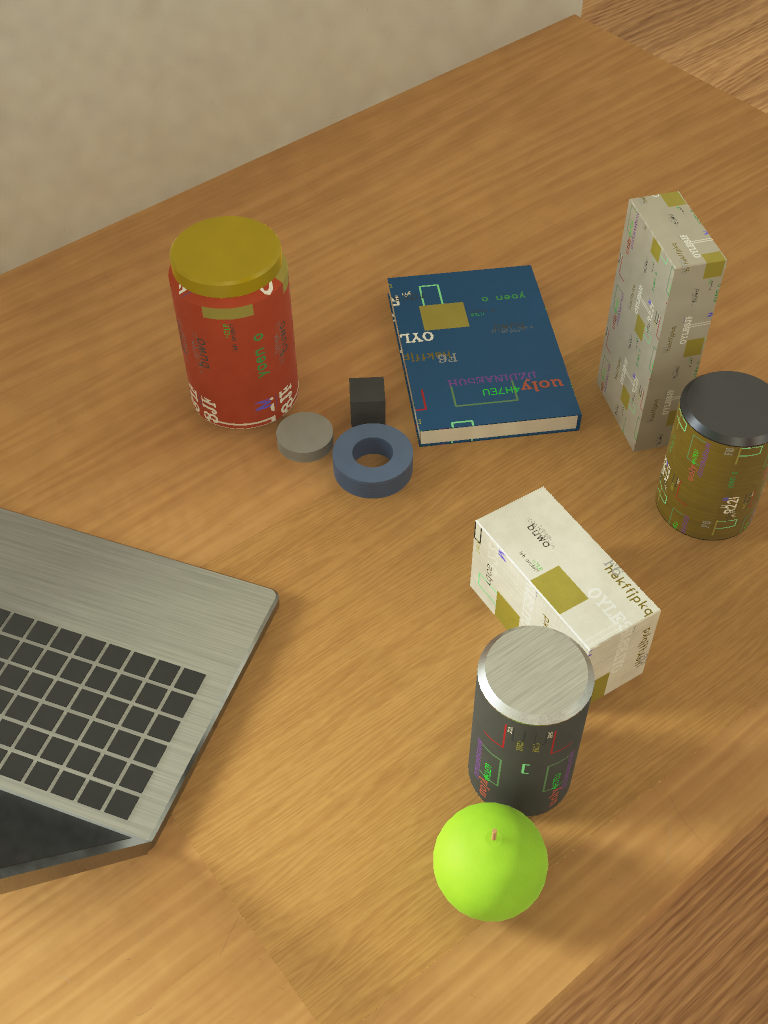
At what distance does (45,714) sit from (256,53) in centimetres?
68.1

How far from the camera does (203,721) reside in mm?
761

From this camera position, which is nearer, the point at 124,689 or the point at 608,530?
the point at 124,689

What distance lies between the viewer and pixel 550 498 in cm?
79.8

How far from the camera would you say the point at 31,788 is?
2.399 feet

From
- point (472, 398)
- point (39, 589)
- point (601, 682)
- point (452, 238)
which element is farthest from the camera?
point (452, 238)

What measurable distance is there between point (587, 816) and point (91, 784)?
312mm

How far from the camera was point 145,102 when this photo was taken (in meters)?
1.070

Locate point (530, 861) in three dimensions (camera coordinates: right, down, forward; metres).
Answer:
(0.082, 0.196, 0.654)

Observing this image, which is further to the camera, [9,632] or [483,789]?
[9,632]

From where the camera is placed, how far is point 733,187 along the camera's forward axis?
1157 mm

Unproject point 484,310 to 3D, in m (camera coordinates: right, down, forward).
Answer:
(0.087, -0.175, 1.011)

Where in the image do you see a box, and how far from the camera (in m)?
[562,586], 0.750 m

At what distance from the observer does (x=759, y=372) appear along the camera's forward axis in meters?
0.985

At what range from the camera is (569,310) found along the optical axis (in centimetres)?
103.9

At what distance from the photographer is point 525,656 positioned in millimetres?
661

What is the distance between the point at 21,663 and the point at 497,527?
1.100 feet

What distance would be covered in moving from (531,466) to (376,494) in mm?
126

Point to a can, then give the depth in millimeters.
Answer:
(716, 456), 798 millimeters
